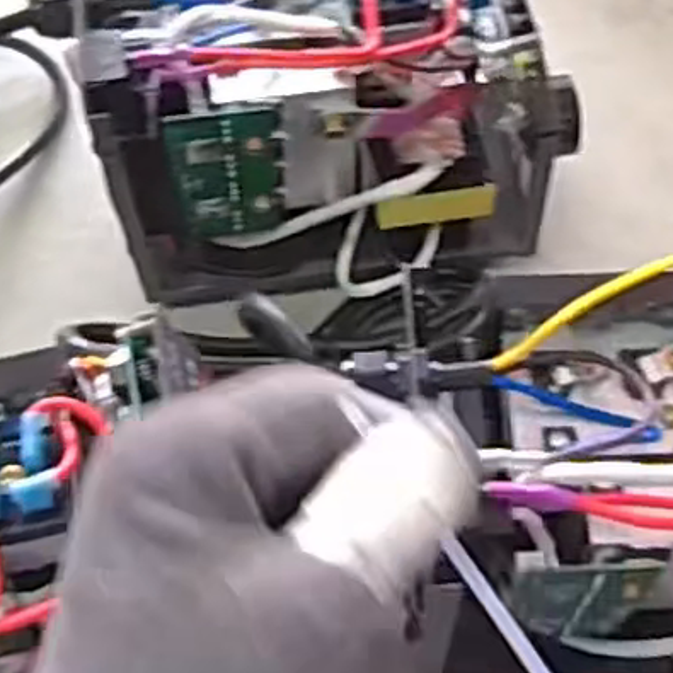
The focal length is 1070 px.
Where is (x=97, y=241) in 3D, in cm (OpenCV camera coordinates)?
(-13.2, -5.3, 58.5)

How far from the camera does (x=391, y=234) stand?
54.8 cm

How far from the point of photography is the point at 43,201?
59.8 centimetres

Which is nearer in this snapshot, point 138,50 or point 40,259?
point 138,50

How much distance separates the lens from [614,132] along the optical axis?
621mm

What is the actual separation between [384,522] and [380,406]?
0.03 metres

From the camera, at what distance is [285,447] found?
0.24 metres

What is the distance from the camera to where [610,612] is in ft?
1.35

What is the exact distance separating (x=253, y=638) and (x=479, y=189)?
35.3 centimetres

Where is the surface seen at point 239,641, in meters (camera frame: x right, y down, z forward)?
(-0.019, 0.059, 0.211)

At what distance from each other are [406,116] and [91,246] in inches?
7.75

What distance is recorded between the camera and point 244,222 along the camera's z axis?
1.702 ft

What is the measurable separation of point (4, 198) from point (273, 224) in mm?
177

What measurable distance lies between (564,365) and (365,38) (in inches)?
6.37

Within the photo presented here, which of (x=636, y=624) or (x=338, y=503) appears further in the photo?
(x=636, y=624)

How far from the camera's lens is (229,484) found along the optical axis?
232 mm

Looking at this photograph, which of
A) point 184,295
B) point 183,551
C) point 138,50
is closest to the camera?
point 183,551

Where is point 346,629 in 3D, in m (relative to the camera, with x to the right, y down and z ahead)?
(0.002, 0.060, 0.221)

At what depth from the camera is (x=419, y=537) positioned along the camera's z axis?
234 mm

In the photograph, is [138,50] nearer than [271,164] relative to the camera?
Yes

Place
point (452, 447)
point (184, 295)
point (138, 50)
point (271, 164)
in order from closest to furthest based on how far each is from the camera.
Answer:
1. point (452, 447)
2. point (138, 50)
3. point (271, 164)
4. point (184, 295)

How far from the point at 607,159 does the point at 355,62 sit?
0.717 ft

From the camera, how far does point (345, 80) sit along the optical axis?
0.46m
